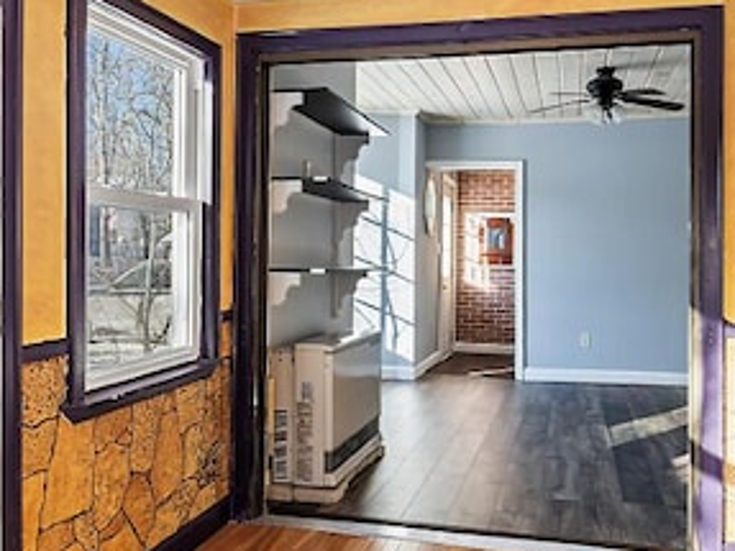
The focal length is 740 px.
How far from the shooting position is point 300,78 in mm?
4354

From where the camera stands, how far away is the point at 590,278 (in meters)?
7.03

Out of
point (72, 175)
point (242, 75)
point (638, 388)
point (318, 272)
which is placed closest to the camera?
point (72, 175)

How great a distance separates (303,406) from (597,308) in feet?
13.5

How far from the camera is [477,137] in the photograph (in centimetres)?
741

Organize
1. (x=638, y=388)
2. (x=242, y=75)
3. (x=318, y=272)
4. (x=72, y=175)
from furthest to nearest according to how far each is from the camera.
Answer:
1. (x=638, y=388)
2. (x=318, y=272)
3. (x=242, y=75)
4. (x=72, y=175)

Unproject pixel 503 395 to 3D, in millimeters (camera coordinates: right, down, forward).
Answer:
(1200, 1045, 6407)

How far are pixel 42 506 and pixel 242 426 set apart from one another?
1.25m

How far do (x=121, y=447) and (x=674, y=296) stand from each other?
5566 millimetres

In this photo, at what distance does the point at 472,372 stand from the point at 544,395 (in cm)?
131

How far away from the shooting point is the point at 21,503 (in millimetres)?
2187

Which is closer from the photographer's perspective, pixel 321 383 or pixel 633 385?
pixel 321 383

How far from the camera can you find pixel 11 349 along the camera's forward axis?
2149mm

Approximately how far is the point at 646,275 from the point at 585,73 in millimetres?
2403

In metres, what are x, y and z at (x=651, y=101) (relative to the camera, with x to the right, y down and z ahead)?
(2.06, -1.26, 5.22)

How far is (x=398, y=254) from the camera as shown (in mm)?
7355

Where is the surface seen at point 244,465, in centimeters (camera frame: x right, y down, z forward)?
(-55, 87, 346)

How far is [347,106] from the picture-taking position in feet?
13.4

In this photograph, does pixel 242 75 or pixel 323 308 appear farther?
pixel 323 308

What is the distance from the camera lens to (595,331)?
23.0 feet

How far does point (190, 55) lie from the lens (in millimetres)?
3147

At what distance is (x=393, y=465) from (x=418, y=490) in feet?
1.62
